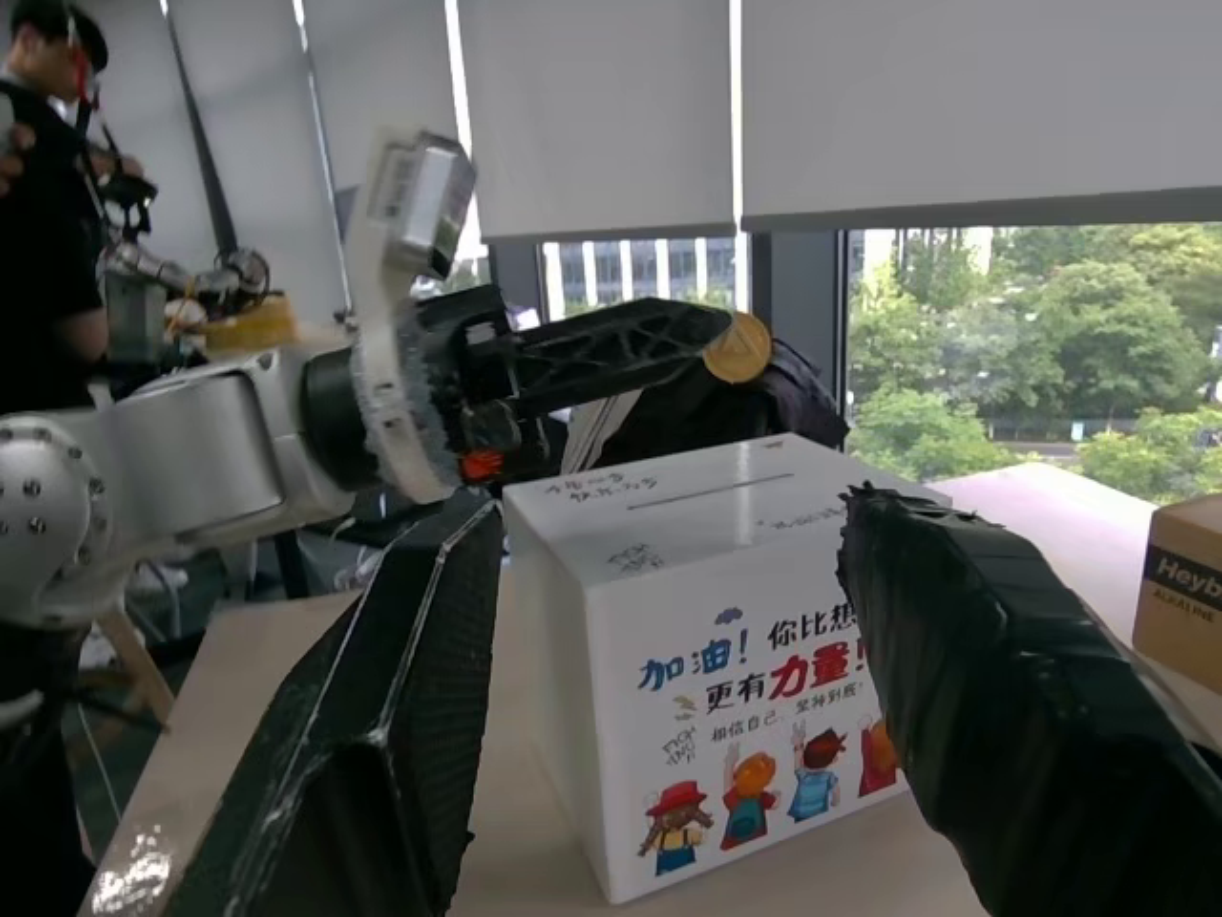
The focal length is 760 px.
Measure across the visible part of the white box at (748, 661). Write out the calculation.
Actual span ≈ 18.2 cm
Edges: (710, 449), (781, 840)
Apparent span = √((781 − 710)² + (840 − 449)²) = 397 px
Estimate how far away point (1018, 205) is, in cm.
73.4
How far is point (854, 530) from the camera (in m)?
0.097
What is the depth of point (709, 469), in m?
0.368
